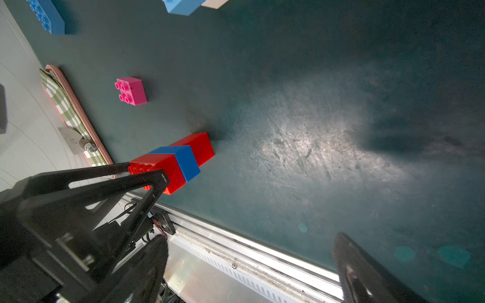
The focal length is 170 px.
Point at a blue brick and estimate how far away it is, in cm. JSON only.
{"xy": [182, 152], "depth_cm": 17.7}
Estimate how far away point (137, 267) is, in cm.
7.4
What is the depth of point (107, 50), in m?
0.275
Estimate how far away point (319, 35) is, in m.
0.116
